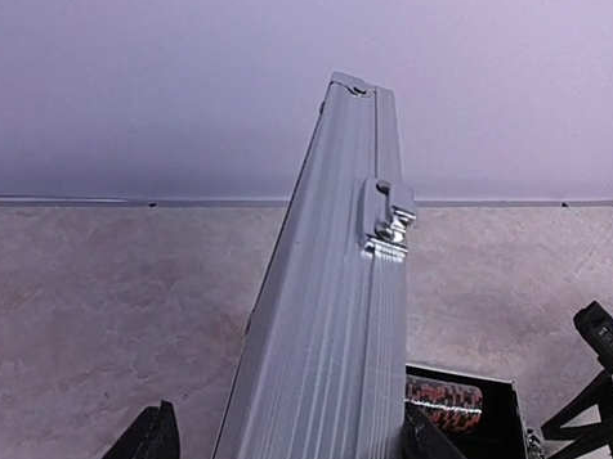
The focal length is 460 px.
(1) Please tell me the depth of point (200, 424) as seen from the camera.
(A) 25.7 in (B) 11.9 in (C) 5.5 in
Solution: (B) 11.9 in
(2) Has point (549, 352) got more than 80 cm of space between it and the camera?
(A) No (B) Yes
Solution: (A) No
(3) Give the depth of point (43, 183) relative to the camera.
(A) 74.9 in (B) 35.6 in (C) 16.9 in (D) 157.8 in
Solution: (C) 16.9 in
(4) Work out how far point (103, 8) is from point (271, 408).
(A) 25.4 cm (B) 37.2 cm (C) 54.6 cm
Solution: (B) 37.2 cm
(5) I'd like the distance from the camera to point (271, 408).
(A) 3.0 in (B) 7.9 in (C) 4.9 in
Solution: (A) 3.0 in
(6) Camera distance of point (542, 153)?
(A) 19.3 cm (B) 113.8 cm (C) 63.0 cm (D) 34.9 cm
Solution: (C) 63.0 cm
